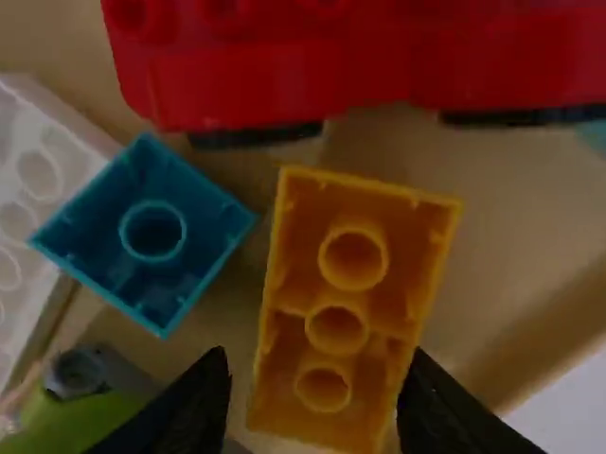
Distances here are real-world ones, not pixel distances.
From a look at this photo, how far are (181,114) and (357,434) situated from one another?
0.253 ft

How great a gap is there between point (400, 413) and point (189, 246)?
0.212 feet

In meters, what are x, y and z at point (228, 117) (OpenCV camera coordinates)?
(-0.012, -0.017, 0.055)

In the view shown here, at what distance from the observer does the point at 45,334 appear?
0.114m

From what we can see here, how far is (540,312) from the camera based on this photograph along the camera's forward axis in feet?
0.296

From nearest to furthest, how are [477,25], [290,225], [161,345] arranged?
[477,25]
[290,225]
[161,345]

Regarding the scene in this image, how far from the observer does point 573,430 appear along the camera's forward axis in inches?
3.97

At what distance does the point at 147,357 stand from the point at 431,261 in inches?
3.80

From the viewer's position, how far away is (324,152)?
3.40 inches

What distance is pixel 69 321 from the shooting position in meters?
0.118

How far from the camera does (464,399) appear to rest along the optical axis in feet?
0.211

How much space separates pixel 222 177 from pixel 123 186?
2.3 centimetres

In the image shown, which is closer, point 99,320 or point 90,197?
point 90,197

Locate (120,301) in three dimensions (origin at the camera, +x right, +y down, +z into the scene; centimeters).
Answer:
(-3.6, 1.4, 7.0)

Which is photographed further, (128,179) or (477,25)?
(128,179)

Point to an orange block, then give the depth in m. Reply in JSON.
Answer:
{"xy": [336, 327], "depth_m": 0.078}

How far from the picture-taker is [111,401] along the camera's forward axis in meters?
0.108

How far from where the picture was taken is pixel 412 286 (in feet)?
0.247
